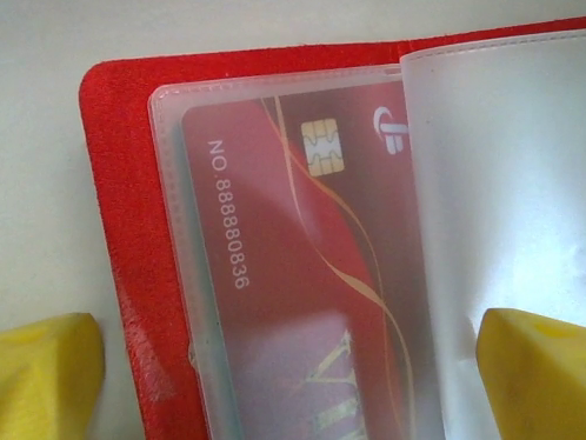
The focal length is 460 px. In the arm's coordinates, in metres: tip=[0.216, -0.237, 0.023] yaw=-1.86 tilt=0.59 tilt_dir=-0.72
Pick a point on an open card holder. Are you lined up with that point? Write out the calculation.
Open card holder: at (125, 270)
Spot straight below the gripper: (288, 333)
Error right in the image ≈ -0.032 m
Error up in the image ≈ 0.016 m
Image right, in the arm's axes = (cos(yaw), sin(yaw)) = (cos(-1.86), sin(-1.86)) = (-0.285, -0.958)
Image up, in the arm's axes = (-sin(yaw), cos(yaw)) = (0.958, -0.285)
Move = error right × image right + error up × image up = -0.032 × (-0.285, -0.958) + 0.016 × (0.958, -0.285) = (0.024, 0.026) m
Goal = tip + move = (0.216, -0.237) + (0.024, 0.026) = (0.240, -0.211) m
Distance to move = √(0.024² + 0.026²) = 0.035 m
Lined up (within 0.02 m)? 0.035 ≥ 0.02, so no
